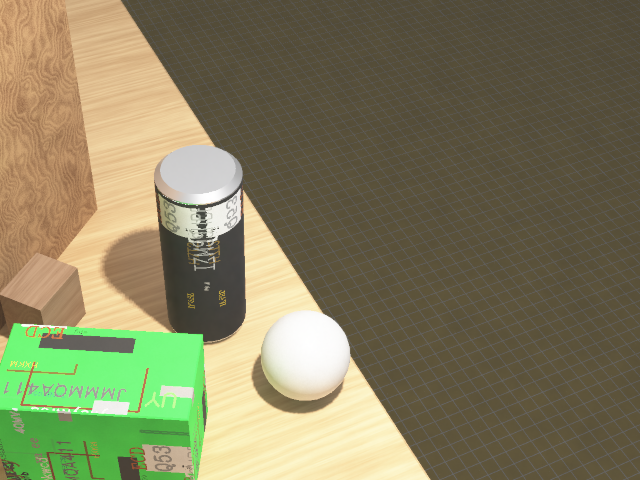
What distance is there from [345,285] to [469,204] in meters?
0.351

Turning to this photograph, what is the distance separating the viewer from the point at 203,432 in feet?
2.127

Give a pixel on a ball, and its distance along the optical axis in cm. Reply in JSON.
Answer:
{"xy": [305, 355], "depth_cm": 63.8}

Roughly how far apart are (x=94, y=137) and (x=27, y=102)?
0.195 m

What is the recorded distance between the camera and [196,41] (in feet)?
8.377

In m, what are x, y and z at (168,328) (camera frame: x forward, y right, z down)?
(0.715, -0.103, 0.060)

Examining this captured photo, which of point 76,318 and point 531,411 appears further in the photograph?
point 531,411

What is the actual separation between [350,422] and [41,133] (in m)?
0.274

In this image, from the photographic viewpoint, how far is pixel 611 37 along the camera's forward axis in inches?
103.42

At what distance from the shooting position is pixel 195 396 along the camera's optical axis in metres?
0.597

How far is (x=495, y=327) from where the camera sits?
6.351 ft

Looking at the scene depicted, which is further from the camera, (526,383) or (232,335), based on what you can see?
(526,383)

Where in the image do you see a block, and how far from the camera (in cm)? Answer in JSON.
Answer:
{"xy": [44, 294], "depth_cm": 67.2}

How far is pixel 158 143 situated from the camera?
0.853 m

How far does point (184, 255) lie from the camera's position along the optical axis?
2.117 feet

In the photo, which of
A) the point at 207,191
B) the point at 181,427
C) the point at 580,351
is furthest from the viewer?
the point at 580,351

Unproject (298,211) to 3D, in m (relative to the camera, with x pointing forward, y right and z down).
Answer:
(2.139, -0.044, -0.058)

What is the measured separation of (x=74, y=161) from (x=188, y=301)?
0.475ft

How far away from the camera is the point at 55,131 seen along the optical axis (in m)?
0.703
